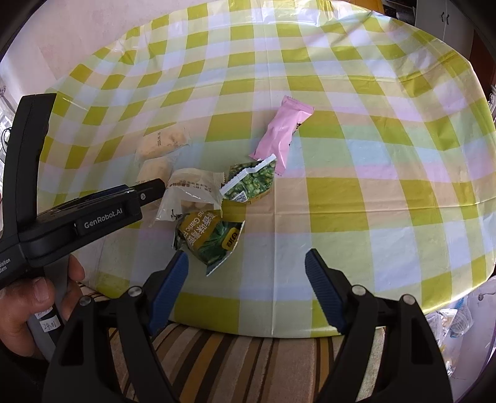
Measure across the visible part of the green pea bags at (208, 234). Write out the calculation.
Physical span ~ 4.9 cm
Edges: (184, 215), (231, 252)
Span in pixels = sqrt((231 - 184)**2 + (252 - 215)**2) = 60 px
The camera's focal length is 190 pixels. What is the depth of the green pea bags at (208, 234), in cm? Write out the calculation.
Depth = focal length * physical span / span in pixels = 190 * 4.9 / 60 = 15.5 cm
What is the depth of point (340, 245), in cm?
14.5
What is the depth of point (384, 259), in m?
0.132
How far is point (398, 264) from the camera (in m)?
0.126
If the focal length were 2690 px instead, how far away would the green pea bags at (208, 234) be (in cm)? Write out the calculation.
Depth = focal length * physical span / span in pixels = 2690 * 4.9 / 60 = 219.7 cm
